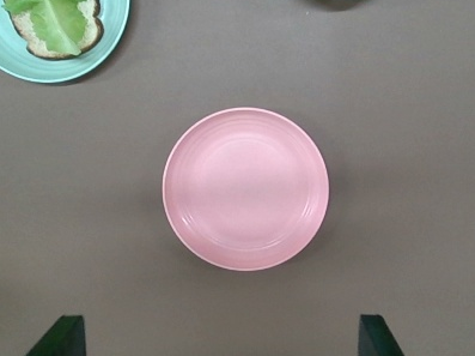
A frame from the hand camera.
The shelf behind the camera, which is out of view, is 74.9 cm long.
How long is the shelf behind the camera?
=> The shelf behind the camera is 74.9 cm long.
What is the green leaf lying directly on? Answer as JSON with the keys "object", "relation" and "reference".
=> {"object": "green leaf", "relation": "on", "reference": "slice of bread"}
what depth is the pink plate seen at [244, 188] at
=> About 575mm
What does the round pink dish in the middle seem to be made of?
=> Hard plastic or glazed ceramic
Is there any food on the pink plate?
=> No, the pink plate is empty.
